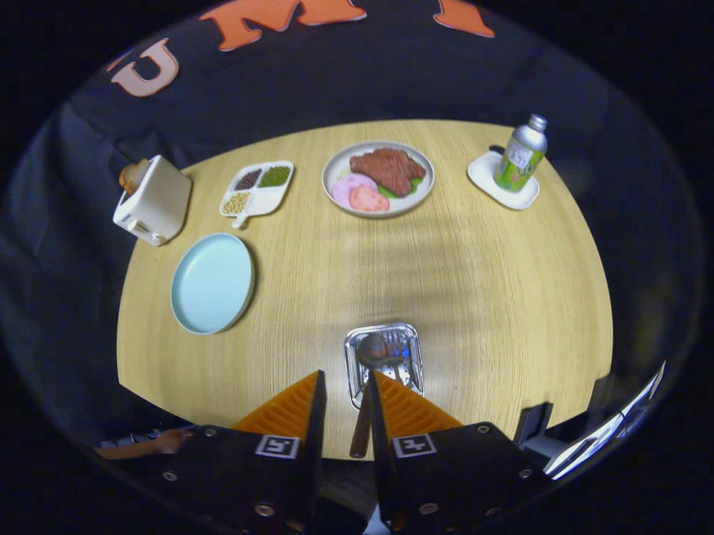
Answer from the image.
Q1. what depth is pixel (277, 222) at
Tell me briefly.
A1. 0.435 m, roughly.

Q2. From where this photo was taken, how far away is pixel (436, 119)? Tell me briefly.
A2. About 0.547 m.

Q3. Which one is closer up, pixel (442, 328) or pixel (261, 206)? Tell me briefly.
A3. Pixel (442, 328).

Q4. Which is the more distant of pixel (535, 176) and pixel (286, 370)? Tell me briefly.
A4. Pixel (535, 176) sits farther back.

Q5. How much distance separates the camera from pixel (399, 260)? Tell me briefly.
A5. The depth is 0.358 m.

Q6. What is the Euclidean distance between pixel (399, 260) and pixel (436, 119)? Tell me briefly.
A6. About 0.541 m apart.

